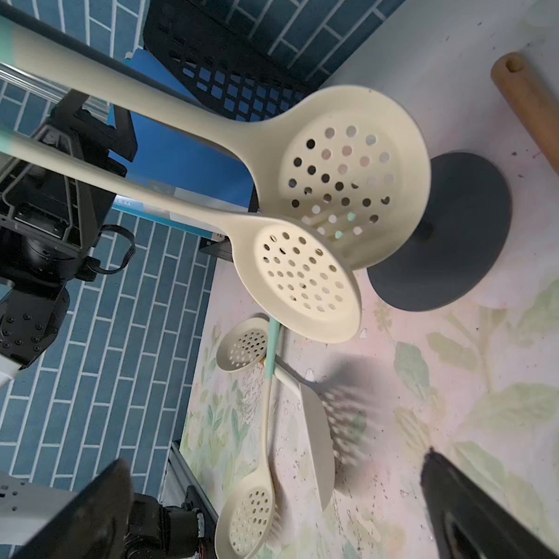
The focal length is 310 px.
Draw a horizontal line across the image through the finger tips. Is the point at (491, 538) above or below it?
below
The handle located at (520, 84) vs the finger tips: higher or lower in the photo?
higher
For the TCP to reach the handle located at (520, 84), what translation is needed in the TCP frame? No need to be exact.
right: 18 centimeters, up: 11 centimeters, forward: 21 centimeters
